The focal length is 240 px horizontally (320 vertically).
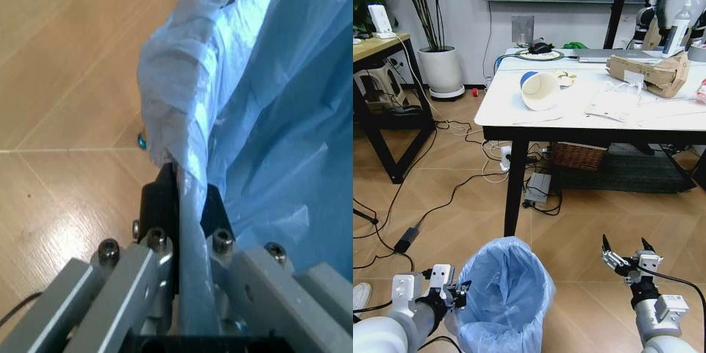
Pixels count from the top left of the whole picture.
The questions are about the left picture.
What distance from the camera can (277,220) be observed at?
238 millimetres

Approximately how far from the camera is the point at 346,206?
0.21 meters

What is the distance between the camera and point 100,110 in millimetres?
542

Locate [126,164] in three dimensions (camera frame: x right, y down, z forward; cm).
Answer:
(-11.5, -2.0, 53.1)

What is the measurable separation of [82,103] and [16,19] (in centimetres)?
22.4

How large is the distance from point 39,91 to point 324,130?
54.2 centimetres

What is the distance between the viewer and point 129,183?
0.52 m

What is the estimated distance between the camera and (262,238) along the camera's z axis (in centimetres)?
23.9

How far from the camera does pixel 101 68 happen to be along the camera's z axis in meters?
0.56

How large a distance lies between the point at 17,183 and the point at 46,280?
6.34 inches

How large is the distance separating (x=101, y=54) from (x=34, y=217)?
1.079ft

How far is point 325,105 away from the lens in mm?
199

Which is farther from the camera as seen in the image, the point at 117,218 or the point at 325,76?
the point at 117,218

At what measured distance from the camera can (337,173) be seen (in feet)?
0.71

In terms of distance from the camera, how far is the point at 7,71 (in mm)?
502

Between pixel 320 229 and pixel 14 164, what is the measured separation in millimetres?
528

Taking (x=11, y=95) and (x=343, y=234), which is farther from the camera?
(x=11, y=95)

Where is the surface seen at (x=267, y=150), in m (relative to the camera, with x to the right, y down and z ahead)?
(0.081, -0.018, 0.219)

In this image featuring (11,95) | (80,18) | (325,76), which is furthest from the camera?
(80,18)

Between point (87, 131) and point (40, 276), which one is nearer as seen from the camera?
point (40, 276)

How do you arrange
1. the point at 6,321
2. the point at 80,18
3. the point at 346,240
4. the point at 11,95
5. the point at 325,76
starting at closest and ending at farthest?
the point at 325,76 < the point at 346,240 < the point at 6,321 < the point at 11,95 < the point at 80,18

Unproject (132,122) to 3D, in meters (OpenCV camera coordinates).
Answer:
(-0.106, -0.097, 0.557)

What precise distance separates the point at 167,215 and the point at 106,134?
46.8 cm
